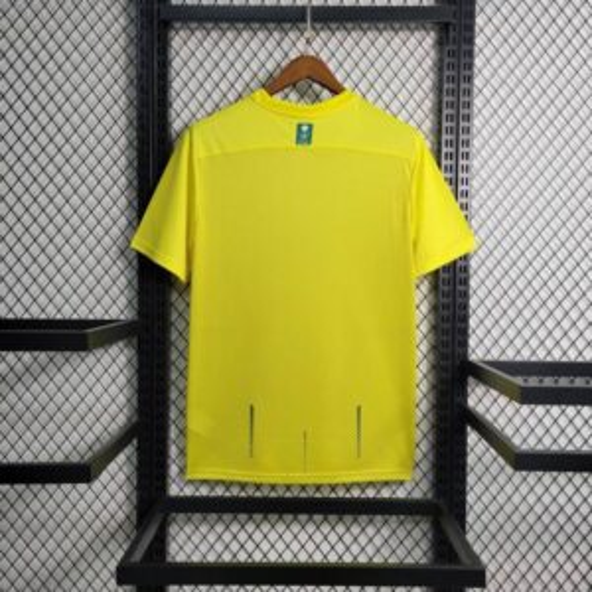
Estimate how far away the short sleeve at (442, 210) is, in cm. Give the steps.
Opposite edges: (421, 136), (426, 274)
Physical size ≈ 26.3 cm
Apparent size = √((426 - 421)² + (274 - 136)²) = 138 px
Focal length ≈ 590 px
Distance from the camera = focal length · physical size / apparent size = 590 · 26.3 / 138 = 112.4 cm
